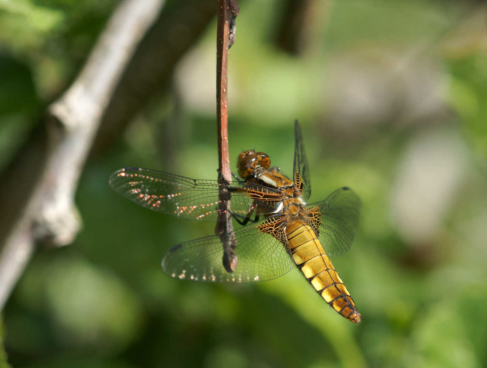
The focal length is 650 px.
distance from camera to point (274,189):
5.8 inches
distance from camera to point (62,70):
7.3 inches
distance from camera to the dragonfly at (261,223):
5.6 inches
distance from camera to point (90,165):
7.0 inches
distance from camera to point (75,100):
4.8 inches
